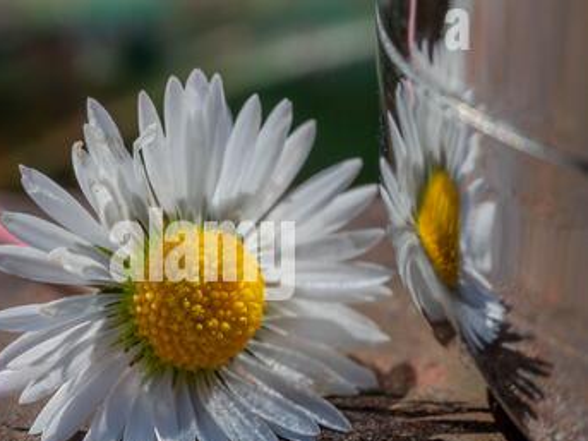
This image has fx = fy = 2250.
Estimate the camera's range to the pollen-covered disc florets at (201, 304). (Unit: meters) Roughly is fine.
Answer:
roughly 0.12 meters
Report the point-to-point distance between the pollen-covered disc florets at (201, 304) and the white petal at (237, 155). (Unit: meters) Roughly is fine.
Answer:
roughly 0.01 meters
How far does the white petal at (237, 155) lie from the point of view of this shot, in meters? Roughly is fine.
Answer:
roughly 0.13 meters
How far into the scene is the daisy flower at (203, 321), counting from the camera, in meters? Roughly is fine.
Answer:
roughly 0.12 meters
Give the depth of pixel (275, 376) relative to the camera. (Unit: meters) Roughly is fine.
Answer:
roughly 0.13 meters
Pixel (275, 376) is how far from pixel (571, 412), in meters? Roughly is fine.
Answer:
roughly 0.02 meters
How much distance separates the camera from pixel (415, 426), in meters? Roughly is fine.
Answer:
roughly 0.13 meters
What's the distance to pixel (571, 412) from the camera position, in meters? Roughly is fine.
Answer:
roughly 0.12 meters
